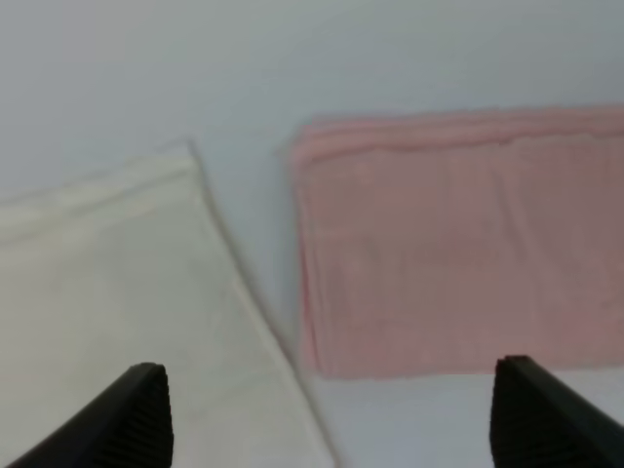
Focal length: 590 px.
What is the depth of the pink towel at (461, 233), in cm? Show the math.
Real span: about 12.4 cm
Opposite edges: (455, 113), (469, 372)
Span in the image = sqrt((469 - 455)^2 + (372 - 113)^2) = 259 px
Distance from the camera = focal length * real span / span in the image = 590 * 12.4 / 259 = 28.2 cm
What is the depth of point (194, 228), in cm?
29.1
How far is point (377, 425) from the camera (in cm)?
27.5
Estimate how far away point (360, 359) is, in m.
0.28
